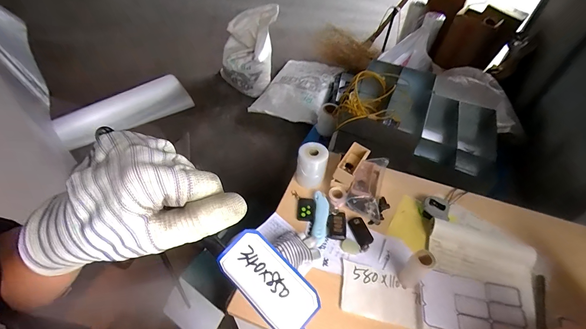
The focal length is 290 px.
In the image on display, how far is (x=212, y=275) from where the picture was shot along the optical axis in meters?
0.903

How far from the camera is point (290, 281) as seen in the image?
181 millimetres

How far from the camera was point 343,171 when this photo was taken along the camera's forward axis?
0.724m

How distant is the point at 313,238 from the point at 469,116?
137.7cm

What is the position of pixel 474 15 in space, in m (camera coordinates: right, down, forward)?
(1.285, -1.052, 2.075)

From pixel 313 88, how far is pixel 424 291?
1.484m

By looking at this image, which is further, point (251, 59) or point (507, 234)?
point (251, 59)

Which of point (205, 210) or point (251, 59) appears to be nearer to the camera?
point (205, 210)

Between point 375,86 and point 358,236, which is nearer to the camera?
point 358,236

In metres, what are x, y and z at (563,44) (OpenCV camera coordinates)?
(1.558, -0.692, 1.689)

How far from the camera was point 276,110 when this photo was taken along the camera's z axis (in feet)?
6.093

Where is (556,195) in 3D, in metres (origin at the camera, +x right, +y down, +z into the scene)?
(1.178, 0.137, 1.315)

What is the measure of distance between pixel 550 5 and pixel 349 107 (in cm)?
187.1

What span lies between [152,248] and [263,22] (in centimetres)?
159.7

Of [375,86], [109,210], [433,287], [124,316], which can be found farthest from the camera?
[375,86]

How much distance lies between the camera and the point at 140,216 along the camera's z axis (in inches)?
6.47

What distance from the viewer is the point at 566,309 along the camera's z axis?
57.3 cm

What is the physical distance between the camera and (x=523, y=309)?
570 millimetres

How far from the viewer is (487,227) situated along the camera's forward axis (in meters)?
0.702

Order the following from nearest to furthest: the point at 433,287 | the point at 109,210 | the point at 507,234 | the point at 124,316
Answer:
the point at 109,210 → the point at 433,287 → the point at 507,234 → the point at 124,316

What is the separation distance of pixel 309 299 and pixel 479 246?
636 millimetres

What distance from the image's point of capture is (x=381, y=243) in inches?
26.02

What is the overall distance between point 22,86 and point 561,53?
266.7cm
